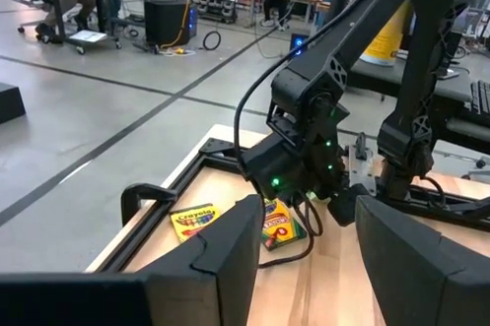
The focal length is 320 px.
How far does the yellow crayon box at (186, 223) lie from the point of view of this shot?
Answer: It's 472 mm away.
